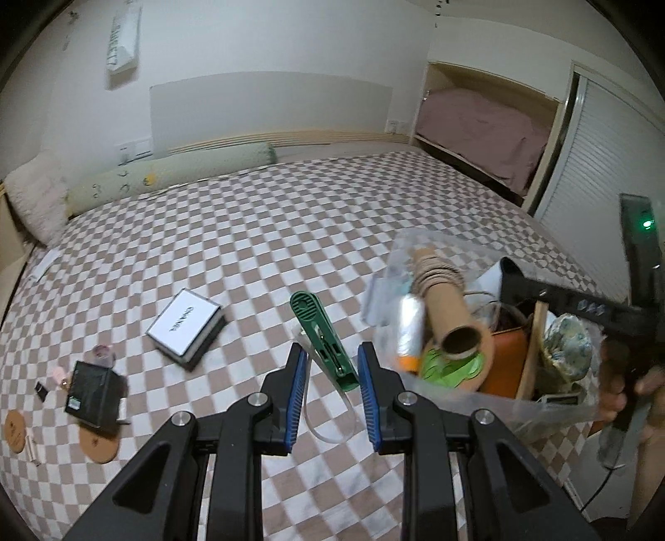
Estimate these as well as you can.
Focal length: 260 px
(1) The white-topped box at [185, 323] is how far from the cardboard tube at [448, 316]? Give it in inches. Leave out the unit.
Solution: 14.7
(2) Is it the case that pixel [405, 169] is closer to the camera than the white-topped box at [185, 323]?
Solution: Nope
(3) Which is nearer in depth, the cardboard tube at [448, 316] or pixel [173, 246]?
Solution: cardboard tube at [448, 316]
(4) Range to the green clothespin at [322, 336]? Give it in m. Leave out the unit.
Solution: 0.124
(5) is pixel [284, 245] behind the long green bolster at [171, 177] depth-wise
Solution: Nope
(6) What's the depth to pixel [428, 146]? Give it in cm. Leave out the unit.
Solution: 128.9
